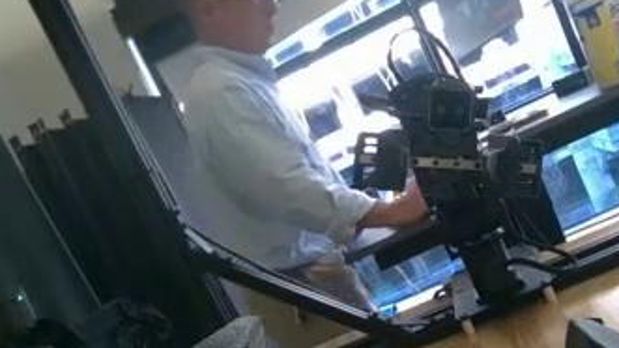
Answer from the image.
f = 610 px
Of the point at (23, 253) and the point at (311, 206), the more remote from the camera is the point at (23, 253).
As far as I can tell, the point at (17, 53) is 3.38 meters from the camera.
The point at (363, 12) has a depth from the camera of 3.46 meters.
The distance from the camera to the point at (309, 201) is 1.12 meters.
